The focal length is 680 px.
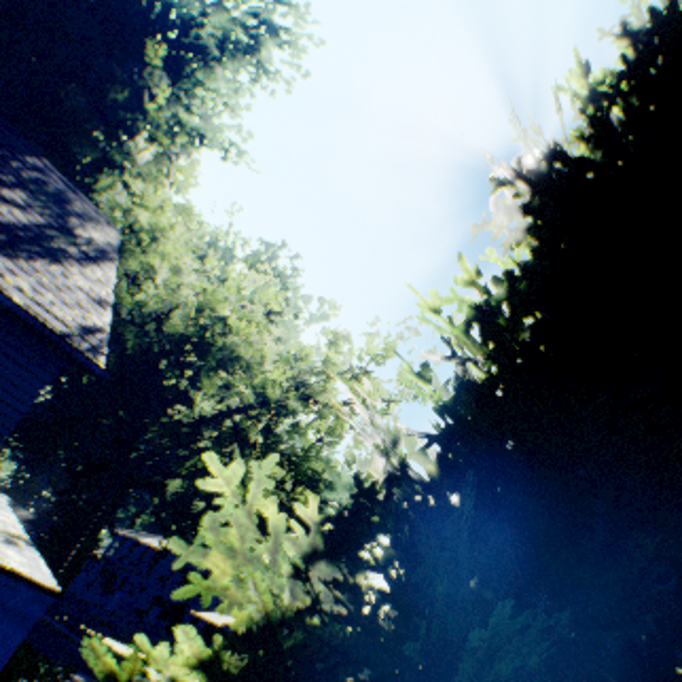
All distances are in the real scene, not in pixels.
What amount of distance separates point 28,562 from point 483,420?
18.5 feet

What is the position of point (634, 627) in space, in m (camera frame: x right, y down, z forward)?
(2.36, 2.29, 4.87)

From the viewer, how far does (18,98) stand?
2434 cm

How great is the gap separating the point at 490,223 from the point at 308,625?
708 cm

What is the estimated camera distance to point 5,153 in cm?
1658

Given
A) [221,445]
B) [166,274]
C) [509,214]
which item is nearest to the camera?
[509,214]

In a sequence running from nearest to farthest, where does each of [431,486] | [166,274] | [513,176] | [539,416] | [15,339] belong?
[539,416] → [431,486] → [513,176] → [15,339] → [166,274]

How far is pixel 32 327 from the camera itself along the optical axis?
12515 millimetres

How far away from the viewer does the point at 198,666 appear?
4.26 metres

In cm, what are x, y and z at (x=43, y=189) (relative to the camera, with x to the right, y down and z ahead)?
(-637, -316, 1695)

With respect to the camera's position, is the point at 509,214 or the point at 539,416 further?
the point at 509,214

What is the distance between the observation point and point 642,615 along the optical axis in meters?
4.72

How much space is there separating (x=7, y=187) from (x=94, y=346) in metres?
4.14

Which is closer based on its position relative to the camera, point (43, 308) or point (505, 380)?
point (505, 380)

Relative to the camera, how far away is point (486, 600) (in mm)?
6657

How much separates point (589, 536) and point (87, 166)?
77.5 ft

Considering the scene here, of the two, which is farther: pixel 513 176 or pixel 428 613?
pixel 513 176

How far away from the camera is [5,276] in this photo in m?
12.8

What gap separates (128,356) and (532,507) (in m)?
44.3

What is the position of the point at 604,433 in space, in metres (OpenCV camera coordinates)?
(2.30, 0.80, 5.54)

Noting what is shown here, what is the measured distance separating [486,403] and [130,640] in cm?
6394

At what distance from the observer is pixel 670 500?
4850mm

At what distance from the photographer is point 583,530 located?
5913 millimetres
